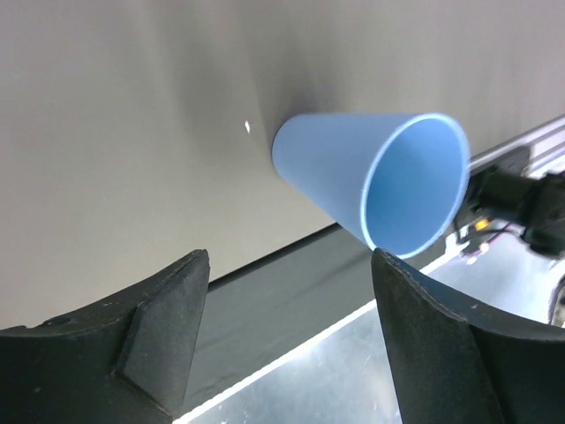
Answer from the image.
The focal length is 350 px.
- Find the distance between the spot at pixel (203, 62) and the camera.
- 23.6 cm
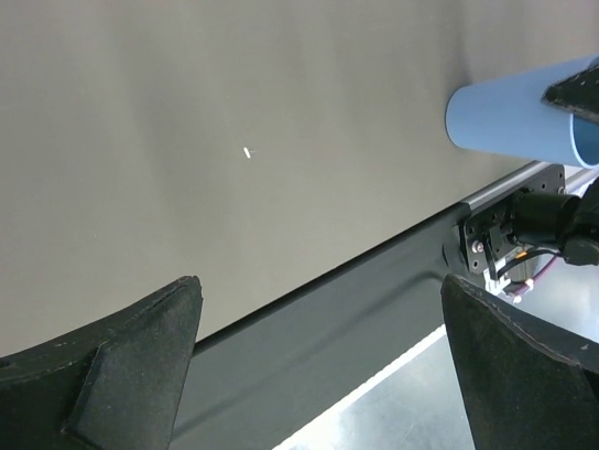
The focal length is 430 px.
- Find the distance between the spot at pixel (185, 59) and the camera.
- 28.2 cm
